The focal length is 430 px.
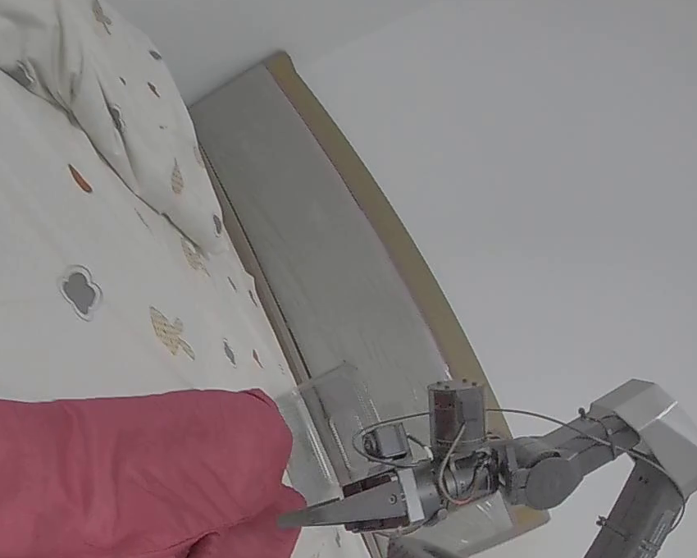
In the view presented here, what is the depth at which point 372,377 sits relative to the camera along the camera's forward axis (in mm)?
1038

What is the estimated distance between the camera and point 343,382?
643mm

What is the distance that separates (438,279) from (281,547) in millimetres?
939

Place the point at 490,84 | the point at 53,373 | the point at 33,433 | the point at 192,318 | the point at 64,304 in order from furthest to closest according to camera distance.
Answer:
the point at 490,84, the point at 192,318, the point at 64,304, the point at 53,373, the point at 33,433

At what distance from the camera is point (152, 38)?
1002mm

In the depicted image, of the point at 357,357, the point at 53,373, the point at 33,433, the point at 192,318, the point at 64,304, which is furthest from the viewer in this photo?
the point at 357,357

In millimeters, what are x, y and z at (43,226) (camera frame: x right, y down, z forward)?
(-245, -52, 290)

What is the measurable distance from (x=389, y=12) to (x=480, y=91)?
0.421 metres

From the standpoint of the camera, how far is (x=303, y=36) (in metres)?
1.351

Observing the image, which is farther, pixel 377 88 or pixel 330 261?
pixel 377 88

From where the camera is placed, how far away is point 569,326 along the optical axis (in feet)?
3.885

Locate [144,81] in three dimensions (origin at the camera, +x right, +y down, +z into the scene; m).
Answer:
(-0.391, -0.429, 0.786)

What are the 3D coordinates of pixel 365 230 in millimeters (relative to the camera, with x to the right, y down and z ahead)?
(45, -126, 1146)

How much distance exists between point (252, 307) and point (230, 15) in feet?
2.759

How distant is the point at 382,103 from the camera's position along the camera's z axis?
1420 millimetres

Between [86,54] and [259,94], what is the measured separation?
927mm

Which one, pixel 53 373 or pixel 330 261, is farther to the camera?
pixel 330 261

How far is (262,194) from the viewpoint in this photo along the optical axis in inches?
47.71

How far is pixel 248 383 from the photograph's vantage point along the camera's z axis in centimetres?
63.7

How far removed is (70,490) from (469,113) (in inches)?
58.38

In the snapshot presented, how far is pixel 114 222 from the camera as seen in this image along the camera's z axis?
1.427 ft

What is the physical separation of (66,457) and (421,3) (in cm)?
179.3

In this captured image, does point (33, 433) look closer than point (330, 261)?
Yes
